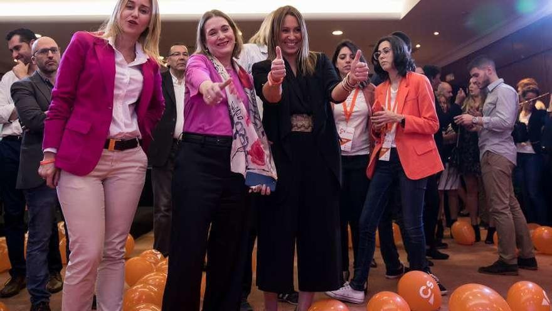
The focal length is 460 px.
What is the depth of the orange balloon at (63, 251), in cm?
329.5
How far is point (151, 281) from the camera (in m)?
2.195
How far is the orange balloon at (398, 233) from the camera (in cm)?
399.4
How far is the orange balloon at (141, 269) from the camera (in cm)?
261.9
